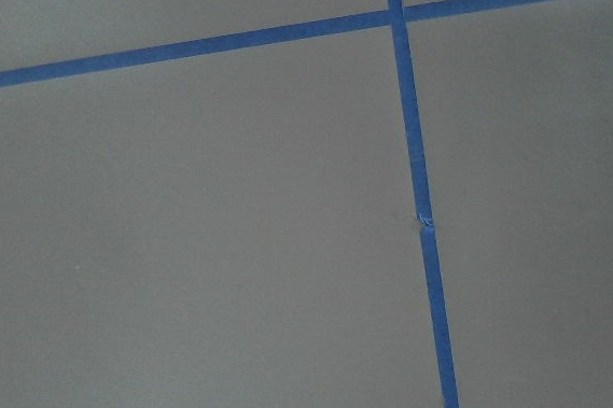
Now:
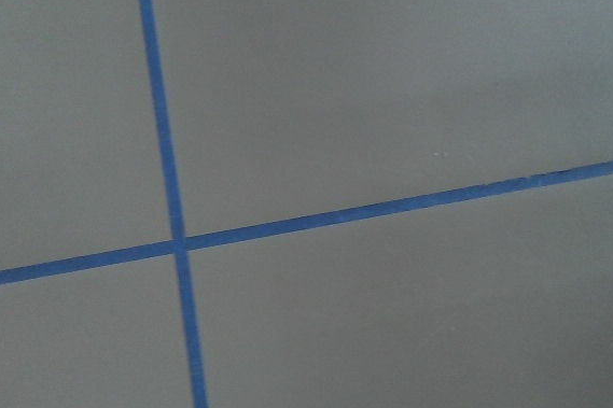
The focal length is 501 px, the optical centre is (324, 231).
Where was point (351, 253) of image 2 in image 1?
[590, 35]
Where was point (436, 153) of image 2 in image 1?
out of view
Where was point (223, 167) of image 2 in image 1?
out of view
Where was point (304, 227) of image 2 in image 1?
[536, 2]
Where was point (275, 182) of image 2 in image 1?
out of view
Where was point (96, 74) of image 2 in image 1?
out of view
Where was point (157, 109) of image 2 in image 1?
out of view
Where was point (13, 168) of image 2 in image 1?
out of view
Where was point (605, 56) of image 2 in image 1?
out of view
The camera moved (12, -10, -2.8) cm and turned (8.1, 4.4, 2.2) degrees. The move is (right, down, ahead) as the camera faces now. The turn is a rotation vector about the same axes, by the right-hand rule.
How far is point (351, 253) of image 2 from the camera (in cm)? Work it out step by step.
Same point in image 1: (590, 35)
Lens distortion: small
With the camera's turn undone = (590, 35) rotated by (-8.1, -4.4, -2.2) degrees = (527, 110)
Parallax in x = 527 − 351 = 176 px
Pixels from centre = 527 − 324 = 203 px
Depth = (focal length × move right − pixels from centre × move ahead) / parallax = (501 × 12 − 203 × (-2.8)) / 176 = (6012 − (-568.4)) / 176 = 6580.4 / 176 = 37.4 cm
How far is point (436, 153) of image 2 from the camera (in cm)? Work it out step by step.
Same point in image 1: out of view, so can't triangulate
Estimated depth ≈ 38.2 cm
